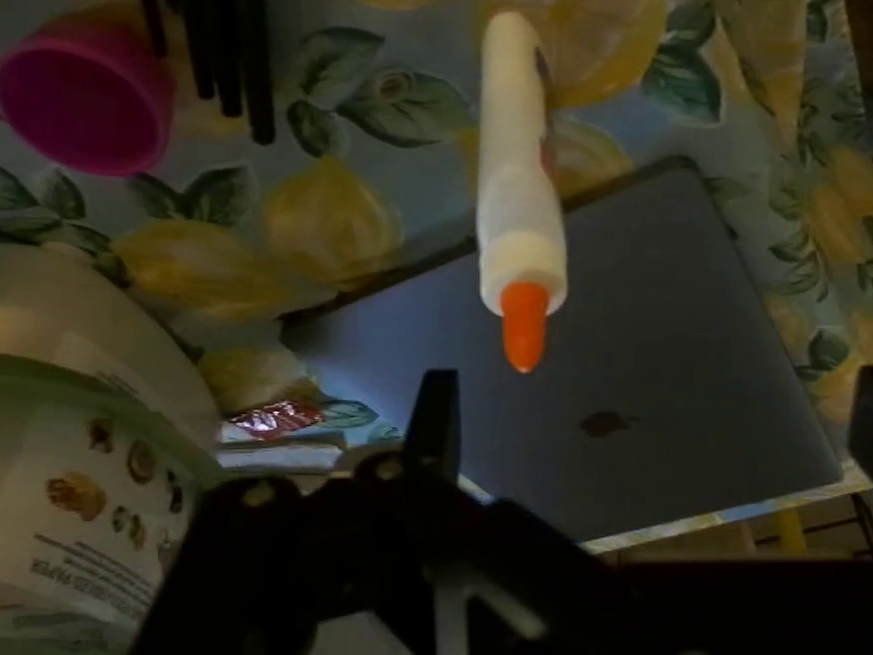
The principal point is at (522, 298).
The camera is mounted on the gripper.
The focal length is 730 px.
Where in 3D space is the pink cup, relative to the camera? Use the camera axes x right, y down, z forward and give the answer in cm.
(-16.8, -8.1, 28.0)
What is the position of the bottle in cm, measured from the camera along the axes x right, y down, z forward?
(-0.1, -2.8, 22.6)
